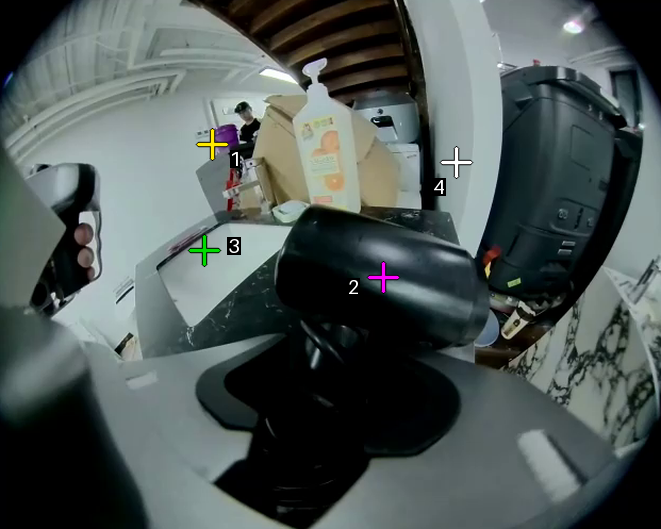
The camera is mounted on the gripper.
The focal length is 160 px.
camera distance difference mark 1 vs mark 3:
51 in
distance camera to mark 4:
21 in
